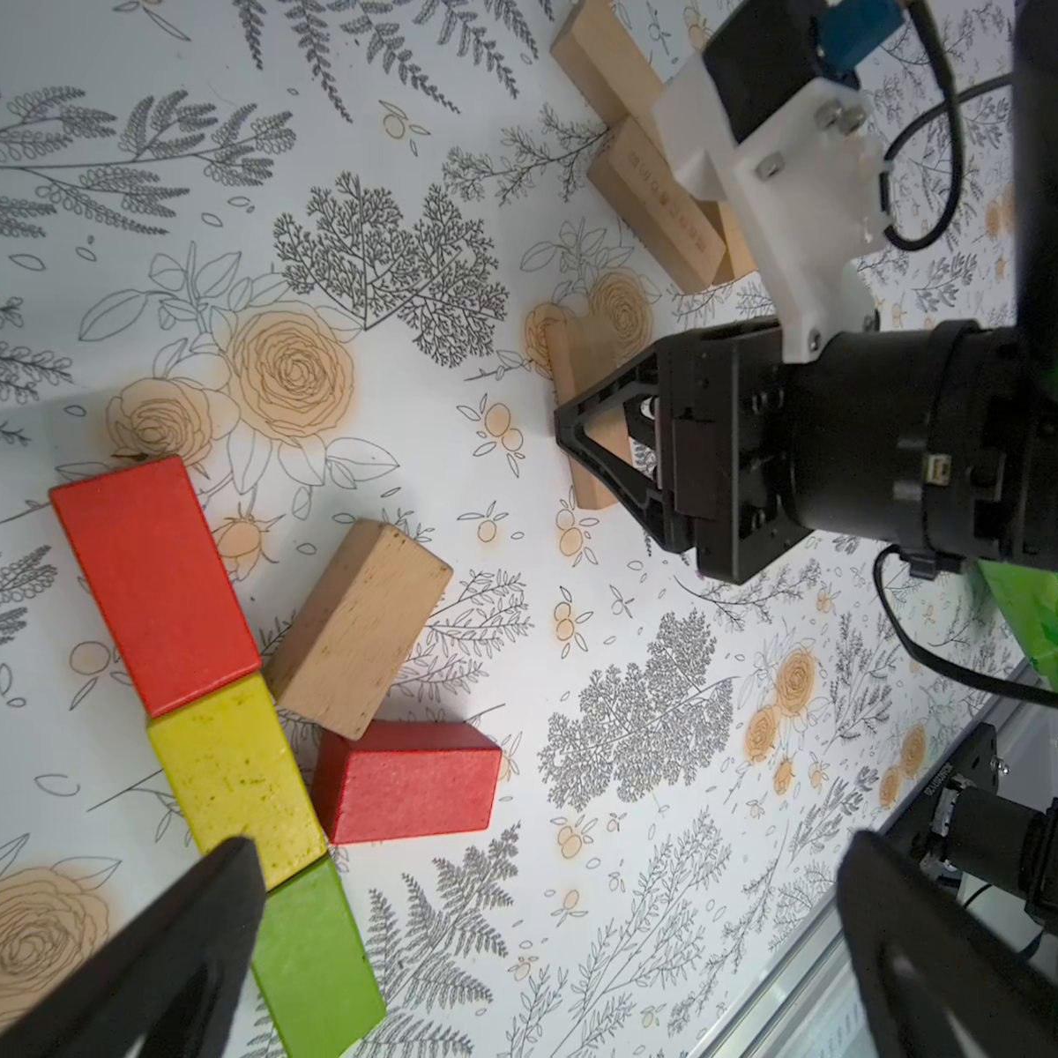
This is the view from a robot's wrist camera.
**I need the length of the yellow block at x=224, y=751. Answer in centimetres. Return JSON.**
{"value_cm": 5.8}

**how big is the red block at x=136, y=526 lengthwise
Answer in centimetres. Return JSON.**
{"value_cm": 5.9}

